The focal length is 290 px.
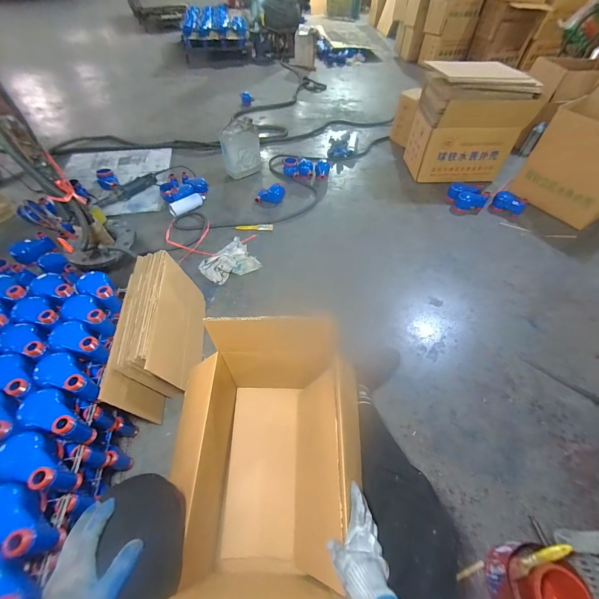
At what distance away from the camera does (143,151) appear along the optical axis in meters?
1.613

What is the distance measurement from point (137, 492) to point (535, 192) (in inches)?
73.59

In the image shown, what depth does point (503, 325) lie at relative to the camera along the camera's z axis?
104.2cm

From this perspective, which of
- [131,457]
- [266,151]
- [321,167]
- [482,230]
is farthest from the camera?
[266,151]

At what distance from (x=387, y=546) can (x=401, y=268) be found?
893 mm

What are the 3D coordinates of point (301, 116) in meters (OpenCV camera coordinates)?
(0.014, -1.293, 2.021)

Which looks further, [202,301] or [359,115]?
[359,115]

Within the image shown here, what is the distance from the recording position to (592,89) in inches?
56.67

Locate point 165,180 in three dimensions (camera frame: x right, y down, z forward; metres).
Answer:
(-0.671, -0.600, 1.435)

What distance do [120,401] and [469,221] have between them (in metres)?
1.576

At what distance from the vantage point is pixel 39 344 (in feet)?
2.097

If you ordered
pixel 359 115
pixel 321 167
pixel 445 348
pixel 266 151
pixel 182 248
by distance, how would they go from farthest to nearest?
pixel 359 115, pixel 266 151, pixel 321 167, pixel 182 248, pixel 445 348

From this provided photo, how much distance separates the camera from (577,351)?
999 mm

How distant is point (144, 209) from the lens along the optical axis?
4.498ft

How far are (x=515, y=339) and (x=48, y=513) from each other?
52.66 inches

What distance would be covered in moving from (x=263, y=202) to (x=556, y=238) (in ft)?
4.557

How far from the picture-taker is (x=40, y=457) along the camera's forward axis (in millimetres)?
556

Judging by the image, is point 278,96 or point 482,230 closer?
point 482,230

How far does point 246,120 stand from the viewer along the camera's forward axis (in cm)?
144.5

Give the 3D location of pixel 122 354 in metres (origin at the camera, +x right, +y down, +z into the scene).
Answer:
(-0.432, 0.135, 0.697)

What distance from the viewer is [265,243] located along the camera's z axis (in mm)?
1269

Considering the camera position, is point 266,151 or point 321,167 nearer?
point 321,167

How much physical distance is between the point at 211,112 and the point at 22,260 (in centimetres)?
140.4
